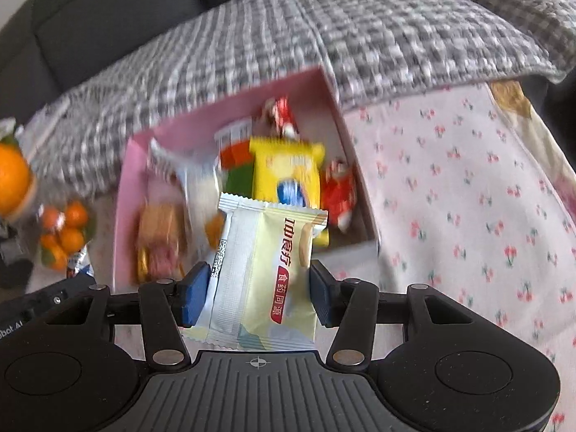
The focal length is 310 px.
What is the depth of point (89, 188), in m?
0.445
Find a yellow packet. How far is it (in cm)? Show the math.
Position in the image: (287, 177)
Edges: (254, 169), (319, 176)
Size in pixels = √((319 − 254)² + (176 − 169)²) = 65 px
Physical size ≈ 5.3 cm
Distance from the camera = focal length × physical size / size in pixels = 310 × 5.3 / 65 = 25.3 cm
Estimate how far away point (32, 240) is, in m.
0.367
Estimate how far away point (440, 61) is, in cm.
29.9
